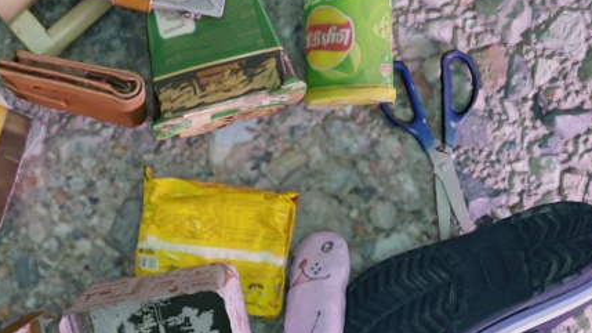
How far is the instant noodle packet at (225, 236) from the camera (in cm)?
99.6
